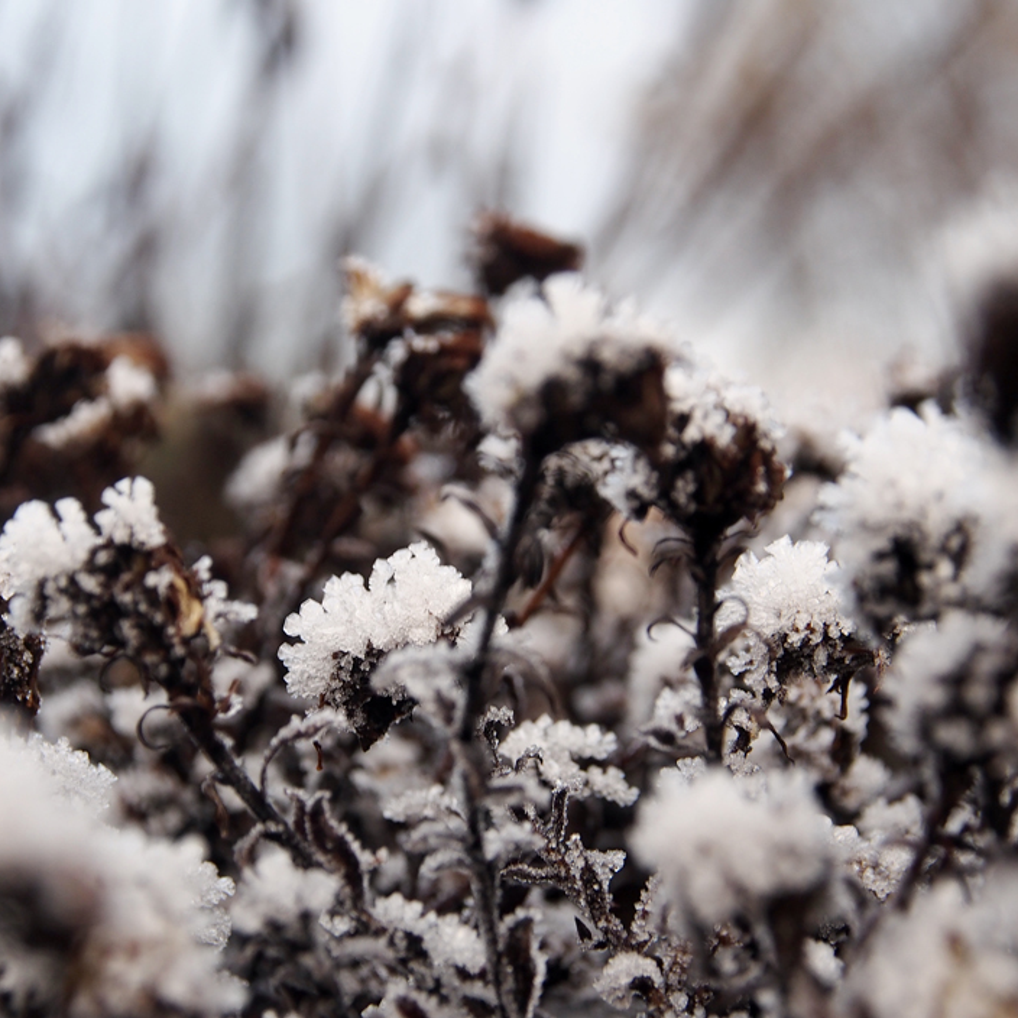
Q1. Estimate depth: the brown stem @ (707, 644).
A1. roughly 12.3 cm

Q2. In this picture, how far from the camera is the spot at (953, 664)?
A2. roughly 9.8 cm

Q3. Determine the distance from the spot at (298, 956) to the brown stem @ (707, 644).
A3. roughly 4.3 cm

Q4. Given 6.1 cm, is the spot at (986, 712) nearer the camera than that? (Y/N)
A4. N

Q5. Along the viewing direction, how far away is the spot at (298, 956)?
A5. roughly 10.7 cm

